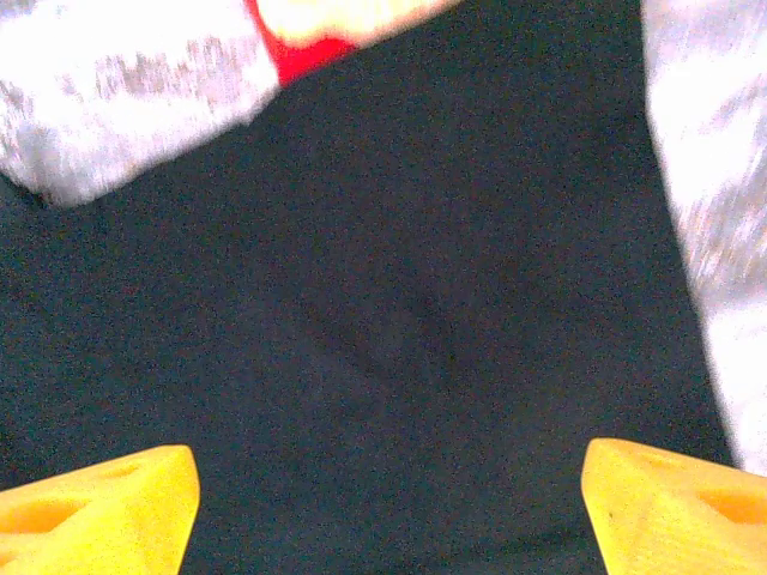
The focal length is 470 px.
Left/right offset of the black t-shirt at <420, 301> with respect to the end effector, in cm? 1.7 cm right
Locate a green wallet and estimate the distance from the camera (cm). can't see any green wallet
